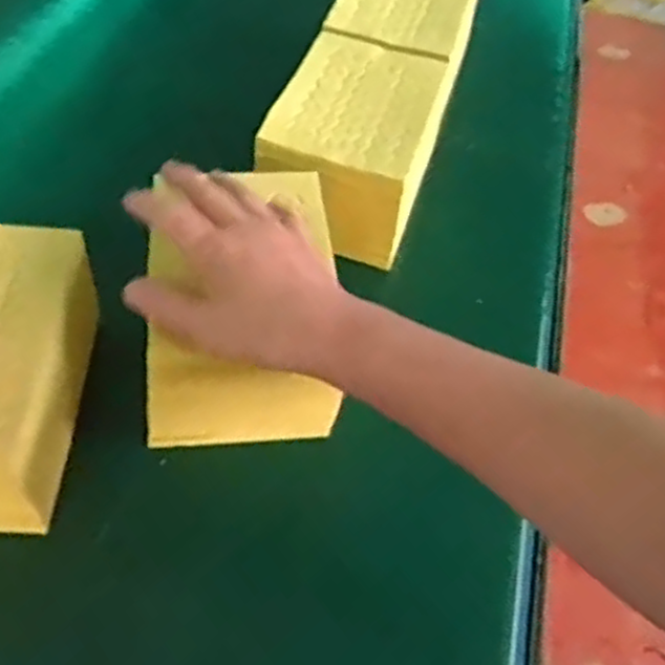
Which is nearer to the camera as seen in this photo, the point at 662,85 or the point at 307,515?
the point at 307,515

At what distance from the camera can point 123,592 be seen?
0.496m

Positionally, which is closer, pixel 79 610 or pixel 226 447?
pixel 79 610

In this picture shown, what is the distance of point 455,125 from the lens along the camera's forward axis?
2.559 ft

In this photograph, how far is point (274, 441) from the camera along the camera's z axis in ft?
1.838

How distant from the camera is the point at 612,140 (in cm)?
83.9

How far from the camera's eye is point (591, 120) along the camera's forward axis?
0.862 m

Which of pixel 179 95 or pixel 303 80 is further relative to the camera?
pixel 179 95

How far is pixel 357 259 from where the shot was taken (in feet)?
2.186

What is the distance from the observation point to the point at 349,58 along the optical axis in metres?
0.660

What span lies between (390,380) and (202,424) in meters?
0.192

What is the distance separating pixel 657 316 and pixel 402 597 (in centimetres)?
32.7

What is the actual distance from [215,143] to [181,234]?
1053mm

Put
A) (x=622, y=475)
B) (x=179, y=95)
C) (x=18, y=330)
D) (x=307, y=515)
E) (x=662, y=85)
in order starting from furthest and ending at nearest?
(x=179, y=95) → (x=662, y=85) → (x=307, y=515) → (x=18, y=330) → (x=622, y=475)

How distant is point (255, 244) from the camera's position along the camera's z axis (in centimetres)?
44.7

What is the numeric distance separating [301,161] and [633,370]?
0.992 feet

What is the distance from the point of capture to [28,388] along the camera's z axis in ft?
1.494

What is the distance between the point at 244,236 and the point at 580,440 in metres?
0.205

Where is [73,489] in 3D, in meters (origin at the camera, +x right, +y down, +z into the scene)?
(-0.163, 0.095, 0.523)

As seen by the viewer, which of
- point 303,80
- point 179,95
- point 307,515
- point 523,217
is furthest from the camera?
point 179,95

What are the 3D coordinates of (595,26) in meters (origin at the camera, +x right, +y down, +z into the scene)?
(0.313, -0.363, 0.917)

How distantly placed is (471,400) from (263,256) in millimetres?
136

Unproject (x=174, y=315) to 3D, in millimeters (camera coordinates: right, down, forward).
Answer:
(-89, -11, 449)
